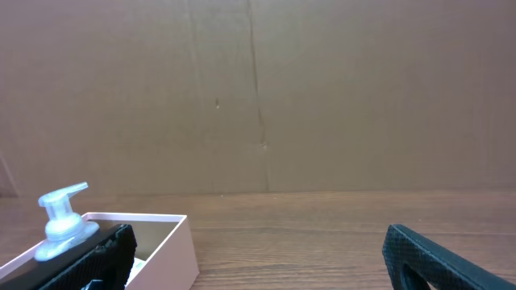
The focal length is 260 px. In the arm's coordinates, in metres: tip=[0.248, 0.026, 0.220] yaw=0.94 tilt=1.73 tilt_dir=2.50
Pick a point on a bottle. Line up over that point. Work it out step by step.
Bottle: at (68, 230)
Where the gripper would land: below the image
Error right in the image: about -0.273 m
Error up in the image: about 0.224 m
Image right, in the arm's axes = (cos(yaw), sin(yaw)) = (cos(0.94), sin(0.94)) = (0.590, 0.808)
Image up, in the arm's axes = (-sin(yaw), cos(yaw)) = (-0.808, 0.590)
Move = error right * image right + error up * image up = -0.273 * (0.590, 0.808) + 0.224 * (-0.808, 0.590) = (-0.342, -0.088) m
New position = tip + move = (0.248, 0.026) + (-0.342, -0.088) = (-0.094, -0.062) m
Length of the move = sqrt((-0.342)^2 + (-0.088)^2) = 0.353 m
Lined up before moving (within 0.02 m)? 0.353 >= 0.02, so no
